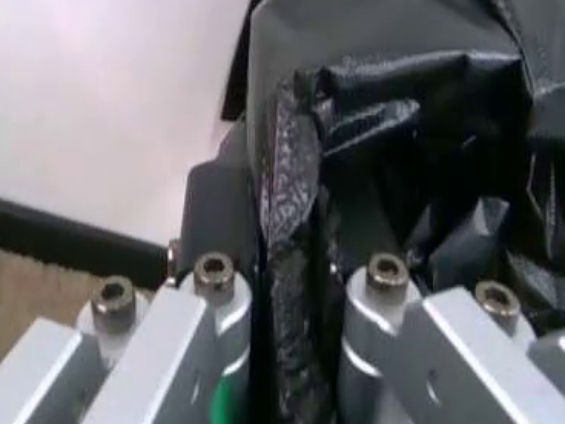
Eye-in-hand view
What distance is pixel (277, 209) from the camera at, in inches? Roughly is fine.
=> 4
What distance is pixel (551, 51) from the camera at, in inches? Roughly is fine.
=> 5
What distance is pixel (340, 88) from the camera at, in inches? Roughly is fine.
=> 4
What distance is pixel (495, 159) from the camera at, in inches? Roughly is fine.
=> 5
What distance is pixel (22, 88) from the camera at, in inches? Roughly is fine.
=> 16
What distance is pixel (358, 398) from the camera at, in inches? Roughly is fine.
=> 4
